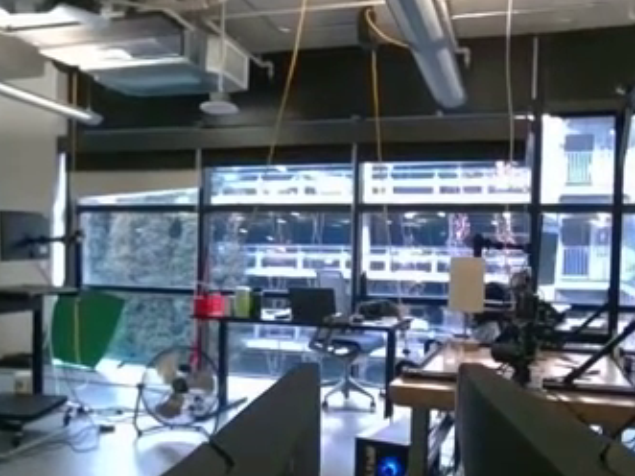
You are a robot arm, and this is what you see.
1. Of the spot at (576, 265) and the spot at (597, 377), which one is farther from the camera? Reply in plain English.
Of the spot at (597, 377) and the spot at (576, 265), the one farther from the camera is the spot at (576, 265).
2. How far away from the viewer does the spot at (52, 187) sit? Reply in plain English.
The estimated depth of the spot at (52, 187) from the camera is 515 cm.
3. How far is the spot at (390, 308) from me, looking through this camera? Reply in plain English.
Relative to the camera, the spot at (390, 308) sits at a depth of 405 cm.
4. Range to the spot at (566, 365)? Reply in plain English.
The camera is separated from the spot at (566, 365) by 208 cm.
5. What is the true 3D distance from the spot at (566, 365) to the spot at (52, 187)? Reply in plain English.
A straight line from the spot at (566, 365) to the spot at (52, 187) would be 438 cm long.
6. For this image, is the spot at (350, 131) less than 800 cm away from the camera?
yes
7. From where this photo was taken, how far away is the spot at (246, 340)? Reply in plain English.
Seen from the camera, the spot at (246, 340) lies at a depth of 453 cm.
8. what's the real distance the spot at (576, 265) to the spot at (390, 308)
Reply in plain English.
The spot at (576, 265) and the spot at (390, 308) are 126 cm apart.
